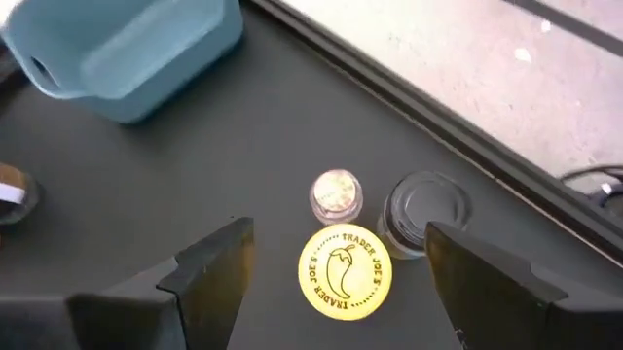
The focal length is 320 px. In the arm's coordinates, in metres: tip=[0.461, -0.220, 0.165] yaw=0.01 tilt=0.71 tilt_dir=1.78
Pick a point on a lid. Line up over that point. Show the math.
Lid: pixel (345, 262)
Spot straight below the gripper: (352, 247)
Error right in the image ≈ -0.004 m
Error up in the image ≈ -0.008 m
Image right, in the arm's axes = (cos(yaw), sin(yaw)) = (cos(0.01), sin(0.01)) = (1.000, 0.010)
Image up, in the arm's axes = (-sin(yaw), cos(yaw)) = (-0.010, 1.000)
Move = error right × image right + error up × image up = -0.004 × (1.000, 0.010) + (-0.008) × (-0.010, 1.000) = (-0.004, -0.008) m
New position = tip + move = (0.461, -0.220) + (-0.004, -0.008) = (0.457, -0.228) m
Length of the move = √((-0.004)² + (-0.008)²) = 0.009 m
Lined up to begin with (within 0.02 m)? 0.009 < 0.02, so yes
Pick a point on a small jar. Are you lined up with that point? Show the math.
Small jar: pixel (336, 193)
Spot straight below the gripper: (352, 247)
Error right in the image ≈ -0.012 m
Error up in the image ≈ 0.041 m
Image right, in the arm's axes = (cos(yaw), sin(yaw)) = (cos(0.01), sin(0.01)) = (1.000, 0.010)
Image up, in the arm's axes = (-sin(yaw), cos(yaw)) = (-0.010, 1.000)
Move = error right × image right + error up × image up = -0.012 × (1.000, 0.010) + 0.041 × (-0.010, 1.000) = (-0.012, 0.041) m
New position = tip + move = (0.461, -0.220) + (-0.012, 0.041) = (0.449, -0.179) m
Length of the move = √((-0.012)² + 0.041²) = 0.043 m
Lined up (within 0.02 m)? 0.043 ≥ 0.02, so no
